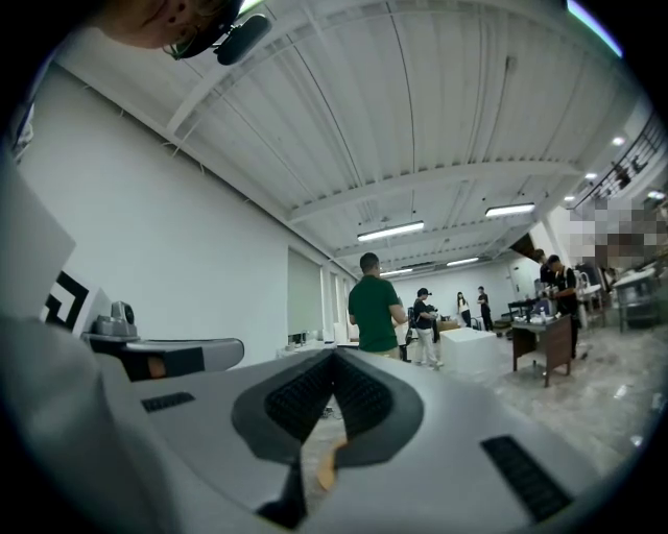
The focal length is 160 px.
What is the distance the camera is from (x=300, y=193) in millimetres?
2095

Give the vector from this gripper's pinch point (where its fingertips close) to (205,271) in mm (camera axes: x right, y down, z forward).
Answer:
(-1226, -43, 1131)

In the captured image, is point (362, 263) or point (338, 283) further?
point (338, 283)

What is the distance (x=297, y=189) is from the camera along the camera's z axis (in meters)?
2.01

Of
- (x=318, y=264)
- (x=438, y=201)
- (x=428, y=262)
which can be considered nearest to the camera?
(x=438, y=201)

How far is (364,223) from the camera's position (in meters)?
2.98

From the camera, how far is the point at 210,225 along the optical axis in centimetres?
133.8

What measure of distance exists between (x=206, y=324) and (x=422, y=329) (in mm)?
3330

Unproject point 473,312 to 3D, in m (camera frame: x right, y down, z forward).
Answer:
(4.390, 1.334, 3.989)

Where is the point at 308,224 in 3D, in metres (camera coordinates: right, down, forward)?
(-0.512, -0.864, 2.870)

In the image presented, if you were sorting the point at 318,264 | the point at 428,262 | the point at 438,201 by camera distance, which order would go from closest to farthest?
the point at 438,201 → the point at 318,264 → the point at 428,262

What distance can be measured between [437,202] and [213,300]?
3519 mm

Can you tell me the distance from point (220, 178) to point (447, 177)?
2805 millimetres

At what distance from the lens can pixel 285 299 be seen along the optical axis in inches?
91.10

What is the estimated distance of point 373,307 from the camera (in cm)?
128.2

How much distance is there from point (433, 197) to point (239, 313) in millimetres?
3265

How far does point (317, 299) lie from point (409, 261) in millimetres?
2969

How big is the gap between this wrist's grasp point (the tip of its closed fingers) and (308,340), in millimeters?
3060

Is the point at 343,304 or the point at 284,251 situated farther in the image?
the point at 343,304

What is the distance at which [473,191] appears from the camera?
6.604 ft

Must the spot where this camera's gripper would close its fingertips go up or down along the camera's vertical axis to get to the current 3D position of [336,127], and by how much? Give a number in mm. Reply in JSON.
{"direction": "up", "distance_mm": 1455}

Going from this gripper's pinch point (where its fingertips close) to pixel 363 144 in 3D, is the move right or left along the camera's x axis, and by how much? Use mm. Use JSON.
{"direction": "right", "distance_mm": 314}

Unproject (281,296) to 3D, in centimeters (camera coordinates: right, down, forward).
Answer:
(-80.2, 38.7, 223.5)

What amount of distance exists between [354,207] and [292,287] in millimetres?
1758

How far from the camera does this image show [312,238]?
121.52 inches

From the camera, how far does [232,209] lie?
5.324ft

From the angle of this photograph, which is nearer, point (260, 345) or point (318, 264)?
point (260, 345)
